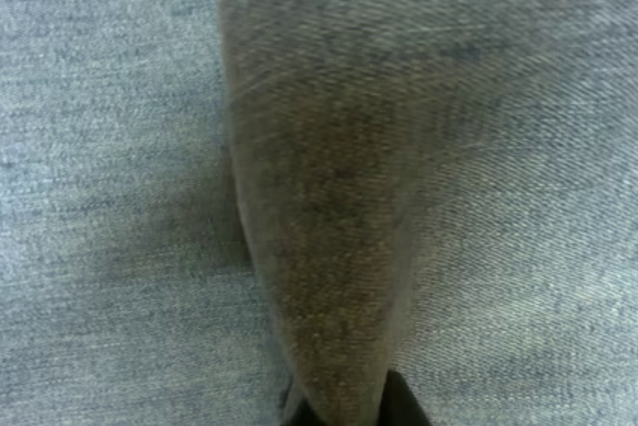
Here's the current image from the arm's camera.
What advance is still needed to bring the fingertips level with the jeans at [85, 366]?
~3.1 cm
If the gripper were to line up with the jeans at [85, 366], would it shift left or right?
left
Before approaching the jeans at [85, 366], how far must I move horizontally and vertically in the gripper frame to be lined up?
left by 7.4 cm, down by 2.0 cm
